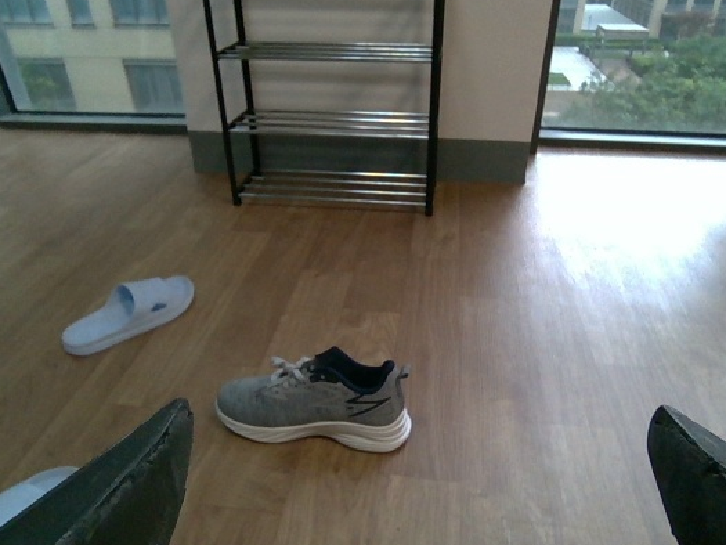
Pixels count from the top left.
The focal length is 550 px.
(1) How much distance separates the camera from the surface at column 538, row 245, in cm?
Solution: 126 cm
(2) How far from the camera would you say the surface at column 605, row 206 is, in cm?
Solution: 145 cm
(3) does the camera sit more than 100 cm from the surface at column 266, row 145
Solution: yes
